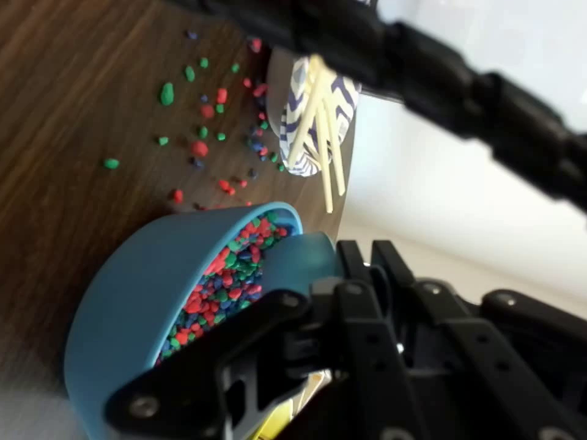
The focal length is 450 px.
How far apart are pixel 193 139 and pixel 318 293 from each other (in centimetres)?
15.6

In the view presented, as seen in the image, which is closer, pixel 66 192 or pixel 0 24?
pixel 0 24

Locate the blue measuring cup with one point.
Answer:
[298,261]

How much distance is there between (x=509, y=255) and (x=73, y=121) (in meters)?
1.920

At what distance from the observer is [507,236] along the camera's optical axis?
1804 millimetres

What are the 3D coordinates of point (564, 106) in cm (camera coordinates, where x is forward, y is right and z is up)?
(154.5, 91.6, 38.4)

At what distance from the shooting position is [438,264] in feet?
6.257

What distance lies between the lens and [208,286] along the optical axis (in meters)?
0.270

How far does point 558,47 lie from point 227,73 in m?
1.573

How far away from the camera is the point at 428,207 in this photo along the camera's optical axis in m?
1.892

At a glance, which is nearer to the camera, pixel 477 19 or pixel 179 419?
pixel 179 419

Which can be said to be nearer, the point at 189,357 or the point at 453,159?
the point at 189,357

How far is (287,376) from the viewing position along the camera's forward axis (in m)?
0.122

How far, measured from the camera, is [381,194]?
195.4cm

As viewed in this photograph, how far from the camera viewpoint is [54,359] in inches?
8.39

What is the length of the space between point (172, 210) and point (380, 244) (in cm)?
14.4

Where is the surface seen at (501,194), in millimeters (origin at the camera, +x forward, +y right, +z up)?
(1745, 795, 100)

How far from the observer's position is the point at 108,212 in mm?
214
